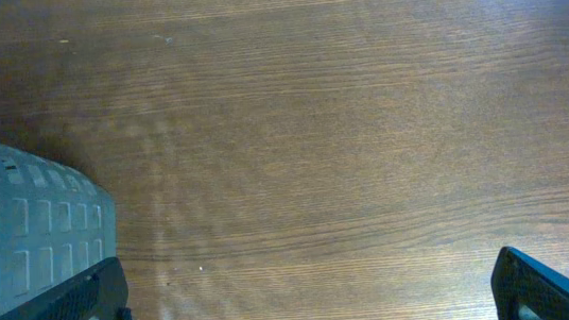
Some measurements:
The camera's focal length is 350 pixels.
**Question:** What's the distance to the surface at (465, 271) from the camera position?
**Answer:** 13.0 inches

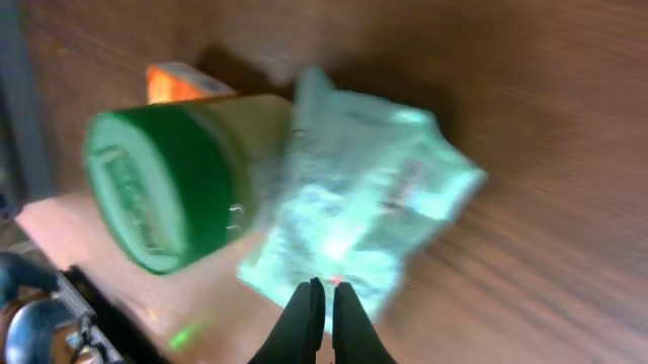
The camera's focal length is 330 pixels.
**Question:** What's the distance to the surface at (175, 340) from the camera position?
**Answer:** 13.8 inches

